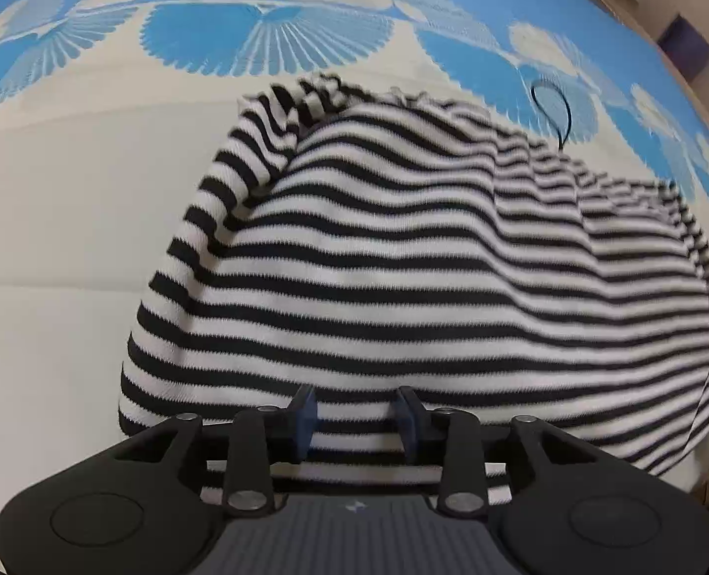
Input: What is the distance between the camera and point (631,99), in inches?
Output: 18
Input: Find the depth of the black-and-white striped knit garment at pixel (419,282). In inches, please.
Output: 6
Input: How far does point (529,430) lie from the point of view of this shot, in inches?
Output: 3
Input: Is it more than 7 inches from the camera to point (530,104)?
Output: yes
Input: Seen from the camera, which is farther off, point (276,54) or point (55,246)?
Output: point (276,54)
Input: How far does the camera sit from point (540,273), in inches?
Output: 7
Input: is point (239,22) further away than 20 inches from cam
Output: no
